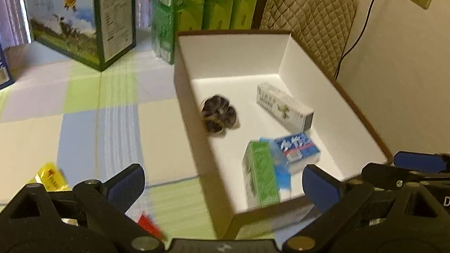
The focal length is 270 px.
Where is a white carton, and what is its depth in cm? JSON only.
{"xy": [284, 107], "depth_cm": 46.2}
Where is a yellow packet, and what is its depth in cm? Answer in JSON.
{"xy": [51, 176], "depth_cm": 31.9}
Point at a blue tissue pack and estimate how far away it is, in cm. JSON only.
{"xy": [297, 149], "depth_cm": 40.9}
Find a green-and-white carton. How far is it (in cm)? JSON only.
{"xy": [82, 12], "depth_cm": 42.5}
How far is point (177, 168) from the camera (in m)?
0.398
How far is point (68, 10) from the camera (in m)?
0.435
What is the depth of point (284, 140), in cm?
41.8
